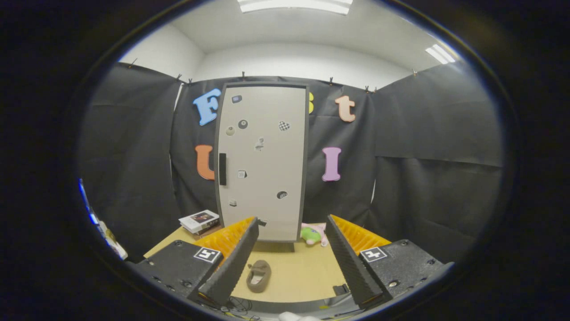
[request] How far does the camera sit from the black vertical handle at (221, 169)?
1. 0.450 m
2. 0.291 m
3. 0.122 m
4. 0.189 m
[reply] 1. 0.450 m
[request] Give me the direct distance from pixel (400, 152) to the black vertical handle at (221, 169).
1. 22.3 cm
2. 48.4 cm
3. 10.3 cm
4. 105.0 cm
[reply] 4. 105.0 cm
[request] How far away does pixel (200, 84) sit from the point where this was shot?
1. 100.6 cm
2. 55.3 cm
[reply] 1. 100.6 cm
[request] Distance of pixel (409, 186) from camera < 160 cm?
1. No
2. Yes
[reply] 2. Yes
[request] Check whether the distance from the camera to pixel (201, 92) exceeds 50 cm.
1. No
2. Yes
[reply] 2. Yes
